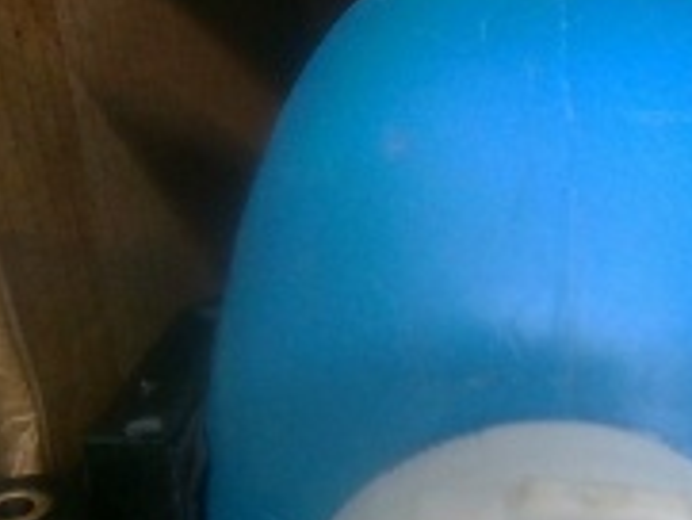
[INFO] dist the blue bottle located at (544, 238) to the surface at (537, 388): 11 millimeters
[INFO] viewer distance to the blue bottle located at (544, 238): 63 millimeters
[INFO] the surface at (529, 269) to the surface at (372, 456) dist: 20 millimeters
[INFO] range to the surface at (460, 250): 64 millimeters
